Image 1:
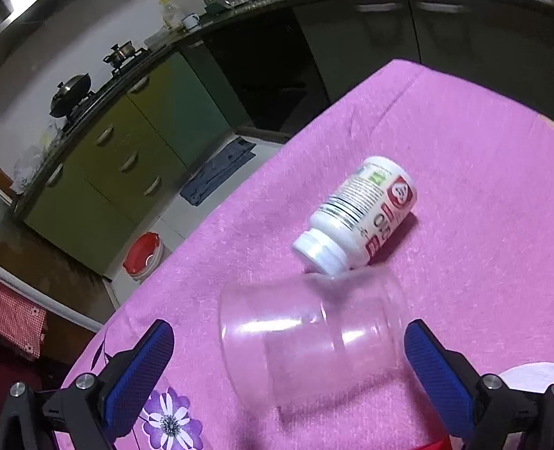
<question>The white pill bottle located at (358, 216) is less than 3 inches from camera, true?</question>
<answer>no</answer>
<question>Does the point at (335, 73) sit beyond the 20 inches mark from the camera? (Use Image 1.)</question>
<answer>yes</answer>
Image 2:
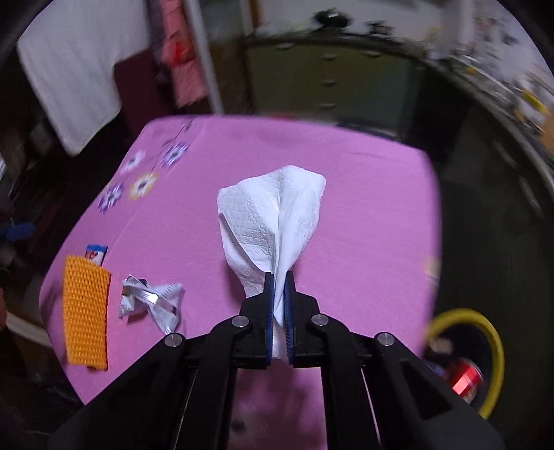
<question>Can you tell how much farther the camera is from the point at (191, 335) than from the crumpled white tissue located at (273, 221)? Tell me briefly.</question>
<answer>Approximately 1.9 inches.</answer>
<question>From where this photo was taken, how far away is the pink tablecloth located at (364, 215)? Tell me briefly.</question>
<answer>Close to 9.3 inches.</answer>
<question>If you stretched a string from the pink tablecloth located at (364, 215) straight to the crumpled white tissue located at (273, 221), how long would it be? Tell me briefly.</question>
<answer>Around 5.9 inches.</answer>
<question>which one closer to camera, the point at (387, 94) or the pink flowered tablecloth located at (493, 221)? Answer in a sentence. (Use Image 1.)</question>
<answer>The pink flowered tablecloth located at (493, 221) is the nearer one.</answer>
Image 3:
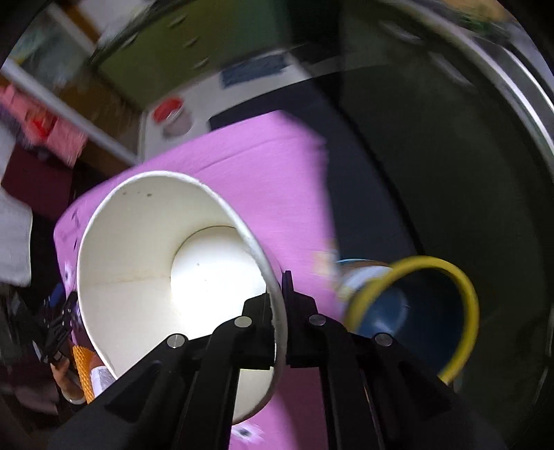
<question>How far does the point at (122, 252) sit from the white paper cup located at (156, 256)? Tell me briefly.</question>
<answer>About 1.2 inches.</answer>
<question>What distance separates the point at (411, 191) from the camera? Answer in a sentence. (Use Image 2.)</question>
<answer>The depth is 9.6 inches.</answer>
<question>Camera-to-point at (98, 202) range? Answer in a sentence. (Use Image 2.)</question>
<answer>I'd estimate 12.6 inches.</answer>
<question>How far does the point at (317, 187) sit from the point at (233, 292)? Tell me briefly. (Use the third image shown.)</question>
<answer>Roughly 6.3 inches in a straight line.</answer>
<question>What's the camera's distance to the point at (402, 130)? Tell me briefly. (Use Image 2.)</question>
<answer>53.4 inches from the camera.</answer>
